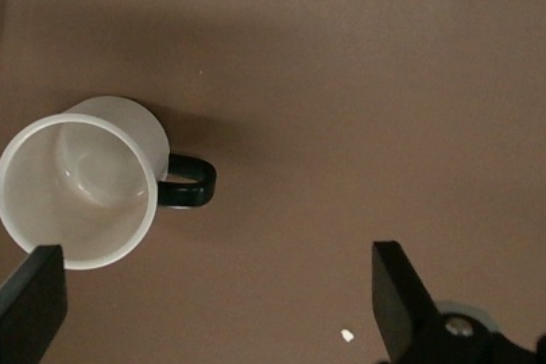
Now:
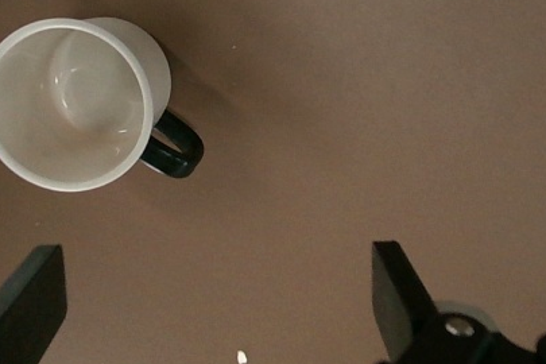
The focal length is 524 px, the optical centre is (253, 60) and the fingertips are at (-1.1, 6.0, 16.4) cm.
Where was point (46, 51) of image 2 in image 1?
[46, 152]
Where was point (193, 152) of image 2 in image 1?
[206, 177]
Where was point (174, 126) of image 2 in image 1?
[183, 163]
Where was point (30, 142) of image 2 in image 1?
[65, 236]
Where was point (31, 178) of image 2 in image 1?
[79, 266]
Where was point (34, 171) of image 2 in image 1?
[79, 259]
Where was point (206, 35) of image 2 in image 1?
[173, 75]
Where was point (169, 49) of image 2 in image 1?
[148, 102]
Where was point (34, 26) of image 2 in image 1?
[21, 135]
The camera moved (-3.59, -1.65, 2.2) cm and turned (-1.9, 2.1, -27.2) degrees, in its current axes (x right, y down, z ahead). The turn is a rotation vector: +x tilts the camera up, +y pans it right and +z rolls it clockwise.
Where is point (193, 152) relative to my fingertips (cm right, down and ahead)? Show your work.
In image 1: (206, 177)
Lens distortion: small
Corrected for the turn = (206, 177) rotated by (1.9, -2.1, 27.2) degrees = (143, 121)
Shift in x = 143 − 193 = -50 px
Pixels from centre = 143 − 253 = -110 px
Depth = (focal length × move right − pixels from centre × move ahead) / shift = (524 × (-3.59) − (-110) × 2.2) / (-50) = (-1881.16 − (-242)) / (-50) = -1639.16 / (-50) = 32.8 cm
Right of the camera = (x − centre x) × depth / focal length = (193 − 253) × 32.8 / 524 = -3.8 cm
Down from the camera = (y − centre y) × depth / focal length = (152 − 60) × 32.8 / 524 = 5.8 cm
Offset = (right, down, depth) − fingertips = (-3.8, 5.8, 32.8) − (-1.1, 6.0, 16.4) = (-2.7, -0.2, 16.4) cm
Between the fingers? no
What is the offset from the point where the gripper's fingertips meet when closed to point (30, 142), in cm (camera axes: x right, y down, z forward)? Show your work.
In image 1: (65, 236)
Lens distortion: small
Corrected for the turn = (65, 236) rotated by (1.9, -2.1, 27.2) degrees = (-11, 110)
Shift in x = -11 − 30 = -41 px
Pixels from centre = -11 − 253 = -264 px
Depth = (focal length × move right − pixels from centre × move ahead) / shift = (524 × (-3.59) − (-264) × 2.2) / (-41) = (-1881.16 − (-580.8)) / (-41) = -1300.36 / (-41) = 31.7 cm
Right of the camera = (x − centre x) × depth / focal length = (30 − 253) × 31.7 / 524 = -13.5 cm
Down from the camera = (y − centre y) × depth / focal length = (142 − 60) × 31.7 / 524 = 5.0 cm
Offset = (right, down, depth) − fingertips = (-13.5, 5.0, 31.7) − (-1.1, 6.0, 16.4) = (-12.4, -1.0, 15.3) cm
Between the fingers? no
